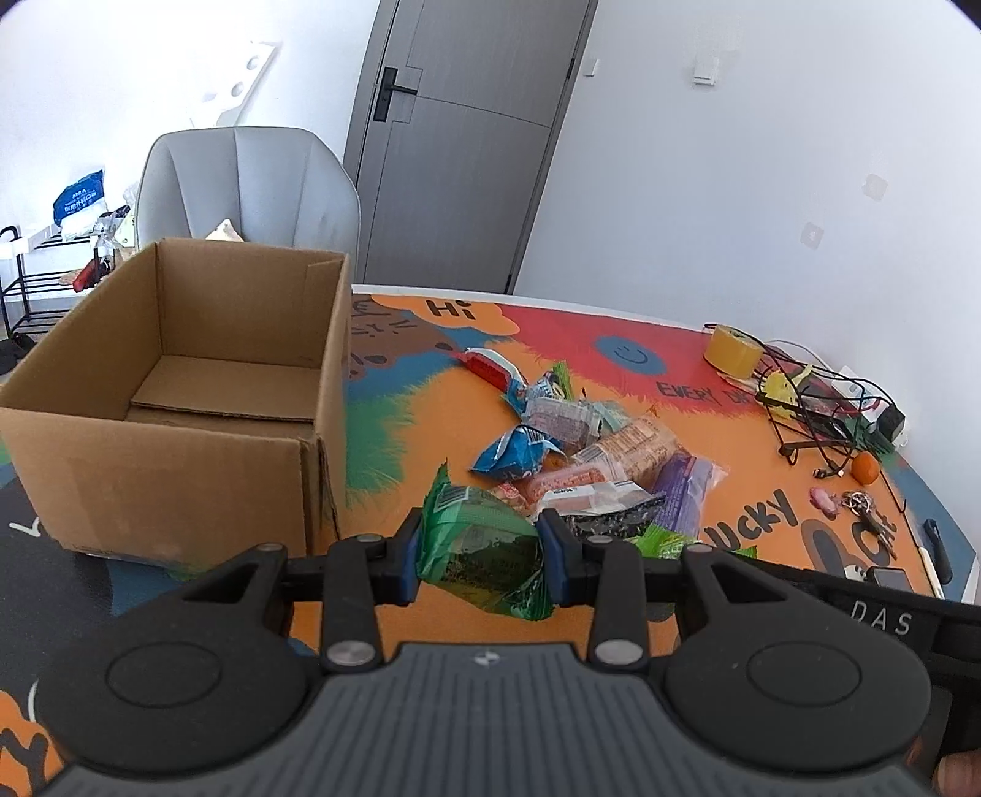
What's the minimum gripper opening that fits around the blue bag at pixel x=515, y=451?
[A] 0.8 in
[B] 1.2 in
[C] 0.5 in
[B] 1.2 in
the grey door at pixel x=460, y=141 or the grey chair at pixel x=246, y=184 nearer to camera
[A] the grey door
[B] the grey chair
[B] the grey chair
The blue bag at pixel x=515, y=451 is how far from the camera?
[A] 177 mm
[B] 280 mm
[B] 280 mm
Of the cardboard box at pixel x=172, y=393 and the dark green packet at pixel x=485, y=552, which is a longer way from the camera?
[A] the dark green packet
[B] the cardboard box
[B] the cardboard box
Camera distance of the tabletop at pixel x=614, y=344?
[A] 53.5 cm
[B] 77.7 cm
[A] 53.5 cm
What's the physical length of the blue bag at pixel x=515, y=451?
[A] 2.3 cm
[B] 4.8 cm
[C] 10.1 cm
[B] 4.8 cm
